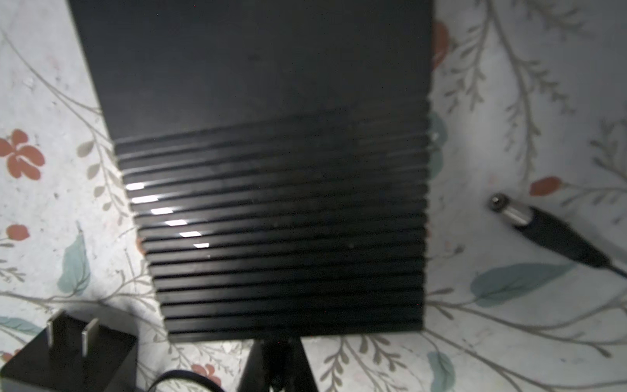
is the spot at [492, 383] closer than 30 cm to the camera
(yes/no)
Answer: Yes
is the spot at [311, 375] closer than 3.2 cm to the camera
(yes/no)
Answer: No
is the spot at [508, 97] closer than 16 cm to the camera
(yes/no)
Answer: Yes
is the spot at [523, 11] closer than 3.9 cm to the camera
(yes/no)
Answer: No
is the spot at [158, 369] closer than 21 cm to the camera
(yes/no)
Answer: Yes
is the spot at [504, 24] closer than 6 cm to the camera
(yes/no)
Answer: No
